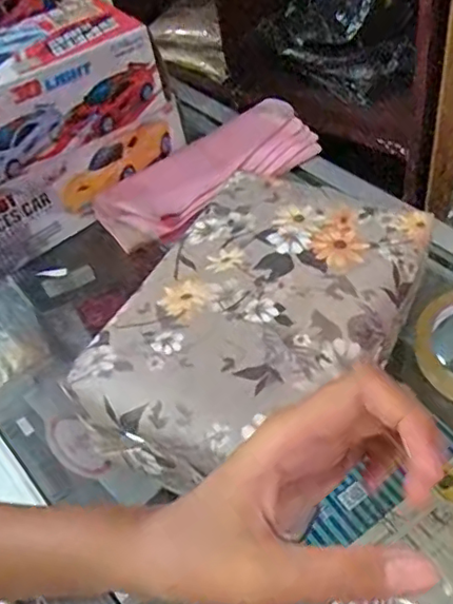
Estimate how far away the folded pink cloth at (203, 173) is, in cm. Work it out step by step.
Endpoints: (106, 231), (302, 121)
Physical size ~ 20.8 cm
Apparent size = sqrt((302 - 106)**2 + (231 - 121)**2) = 225 px
Focal length ~ 600 px
Depth = focal length * physical size / apparent size = 600 * 20.8 / 225 = 55.5 cm
